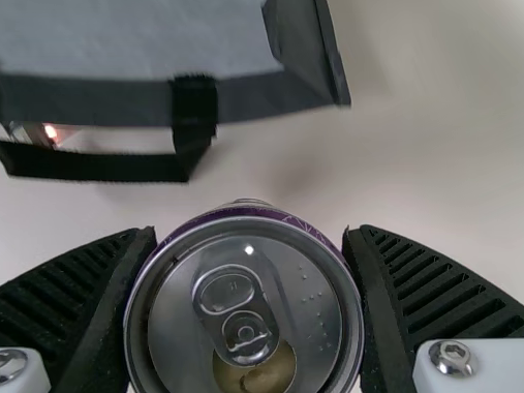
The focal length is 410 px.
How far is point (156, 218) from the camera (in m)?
0.324
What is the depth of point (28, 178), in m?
0.304
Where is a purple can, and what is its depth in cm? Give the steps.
Position in the image: (244, 318)
Edges: (131, 382), (353, 280)
Size in the image = √((353 - 131)² + (382 - 280)²) = 244 px
Physical size ≈ 5.5 cm
Depth = focal length · physical size / size in the image = 410 · 5.5 / 244 = 9.2 cm
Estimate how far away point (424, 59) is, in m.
0.344
